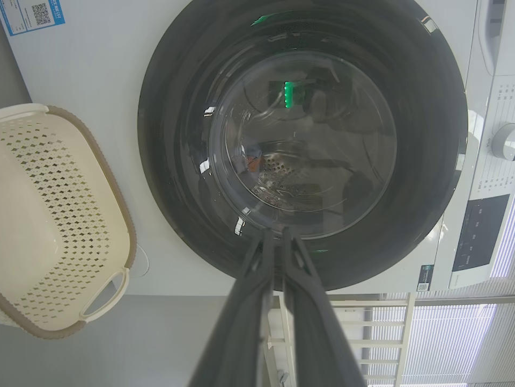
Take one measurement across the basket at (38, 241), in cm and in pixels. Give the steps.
Physical size ≈ 28.9 cm
Edges: (38, 104), (38, 336)
Apparent size = 336 - 104 = 232 px
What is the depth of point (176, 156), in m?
0.404
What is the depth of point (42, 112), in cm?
33.0
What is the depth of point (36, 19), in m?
0.367
